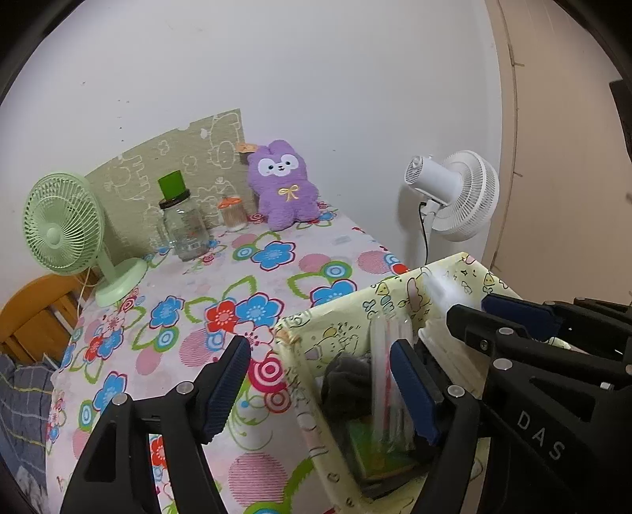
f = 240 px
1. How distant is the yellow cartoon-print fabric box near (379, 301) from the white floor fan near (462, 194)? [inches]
22.0
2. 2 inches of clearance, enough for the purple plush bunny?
no
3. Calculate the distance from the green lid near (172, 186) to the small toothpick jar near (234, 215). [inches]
6.5
